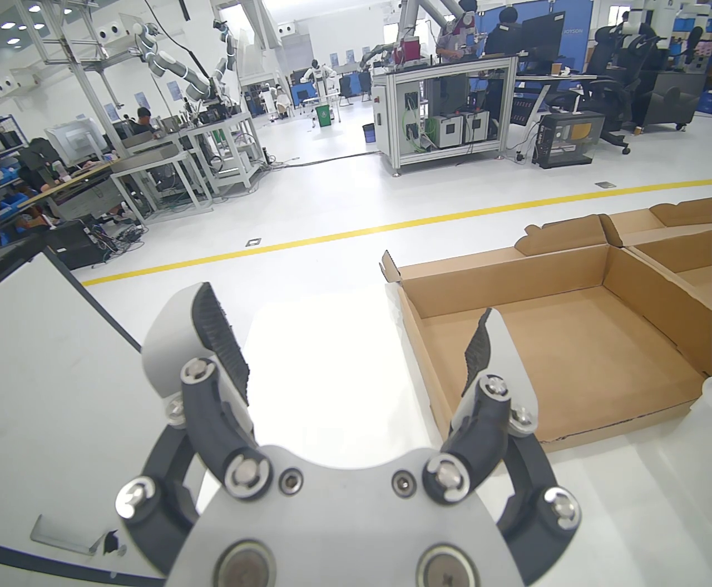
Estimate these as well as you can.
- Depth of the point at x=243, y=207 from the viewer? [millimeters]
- 2962 millimeters
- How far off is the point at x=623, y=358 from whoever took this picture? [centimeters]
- 29.2 centimeters
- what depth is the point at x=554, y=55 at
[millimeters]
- 2034 millimeters
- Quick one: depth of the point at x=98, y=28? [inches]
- 104.2 inches
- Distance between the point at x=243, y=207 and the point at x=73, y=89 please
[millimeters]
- 3299 millimeters
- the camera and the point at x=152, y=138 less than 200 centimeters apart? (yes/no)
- No
